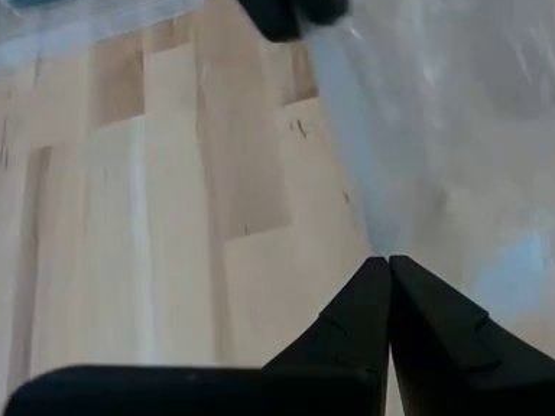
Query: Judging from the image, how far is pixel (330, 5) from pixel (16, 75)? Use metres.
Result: 0.385 m
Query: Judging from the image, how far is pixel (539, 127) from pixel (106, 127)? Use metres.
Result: 0.281 m
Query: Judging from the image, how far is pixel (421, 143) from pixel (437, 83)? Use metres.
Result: 0.042 m
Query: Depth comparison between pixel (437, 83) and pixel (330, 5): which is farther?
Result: pixel (437, 83)
